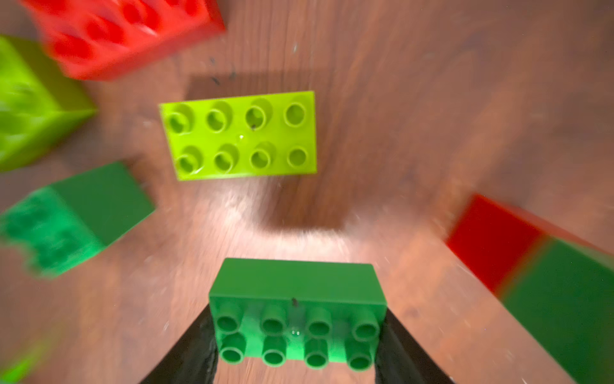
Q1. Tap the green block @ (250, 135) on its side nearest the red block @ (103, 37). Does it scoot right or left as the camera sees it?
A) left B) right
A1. B) right

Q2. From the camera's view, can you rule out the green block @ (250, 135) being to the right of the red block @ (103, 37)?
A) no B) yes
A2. A) no

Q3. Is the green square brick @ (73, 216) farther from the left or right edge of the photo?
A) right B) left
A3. A) right

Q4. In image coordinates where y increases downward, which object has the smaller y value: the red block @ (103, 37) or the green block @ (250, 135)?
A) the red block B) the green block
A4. A) the red block

